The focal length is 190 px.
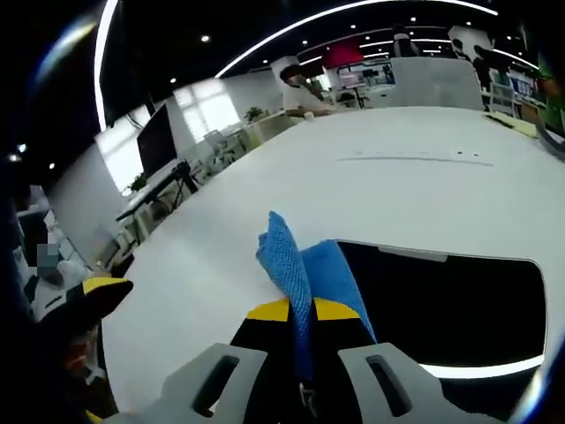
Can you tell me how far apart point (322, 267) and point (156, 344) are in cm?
21.0

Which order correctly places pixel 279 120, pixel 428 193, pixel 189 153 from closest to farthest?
1. pixel 428 193
2. pixel 279 120
3. pixel 189 153

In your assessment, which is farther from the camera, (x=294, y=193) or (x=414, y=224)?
(x=294, y=193)

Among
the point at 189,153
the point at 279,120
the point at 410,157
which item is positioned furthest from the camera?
the point at 189,153

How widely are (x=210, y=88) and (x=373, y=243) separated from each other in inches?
212.65

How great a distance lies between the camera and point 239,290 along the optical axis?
0.559 ft

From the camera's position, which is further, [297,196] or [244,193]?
[244,193]

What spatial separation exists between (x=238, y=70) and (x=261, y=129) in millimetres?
2980

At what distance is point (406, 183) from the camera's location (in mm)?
207

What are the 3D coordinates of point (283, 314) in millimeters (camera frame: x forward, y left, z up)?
(83, 4, -48)

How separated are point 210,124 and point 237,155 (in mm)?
1312

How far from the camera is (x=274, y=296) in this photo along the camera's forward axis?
0.499ft

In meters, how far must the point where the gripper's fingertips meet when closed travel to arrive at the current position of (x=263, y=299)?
0.048

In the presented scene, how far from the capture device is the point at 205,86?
140.82 inches

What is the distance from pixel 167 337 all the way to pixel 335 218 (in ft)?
0.784

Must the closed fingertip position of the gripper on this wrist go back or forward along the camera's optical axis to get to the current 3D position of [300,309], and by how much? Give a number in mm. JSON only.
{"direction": "back", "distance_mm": 36}

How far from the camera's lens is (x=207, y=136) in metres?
3.296

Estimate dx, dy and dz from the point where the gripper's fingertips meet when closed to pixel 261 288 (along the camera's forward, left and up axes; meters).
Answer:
(0.036, 0.040, -0.011)

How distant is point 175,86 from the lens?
3015 millimetres

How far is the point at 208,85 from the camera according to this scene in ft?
11.930

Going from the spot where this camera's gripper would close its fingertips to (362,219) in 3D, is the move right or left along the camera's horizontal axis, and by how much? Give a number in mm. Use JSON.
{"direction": "right", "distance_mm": 63}

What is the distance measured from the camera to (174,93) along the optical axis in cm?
306.2

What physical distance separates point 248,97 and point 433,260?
5752 mm

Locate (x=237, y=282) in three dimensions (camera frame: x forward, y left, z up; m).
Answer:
(0.180, 0.058, -0.067)

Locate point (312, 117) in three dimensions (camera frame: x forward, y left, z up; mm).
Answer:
(839, -96, 504)

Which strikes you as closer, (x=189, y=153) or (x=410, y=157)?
(x=410, y=157)

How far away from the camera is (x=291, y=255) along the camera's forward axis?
0.116 metres
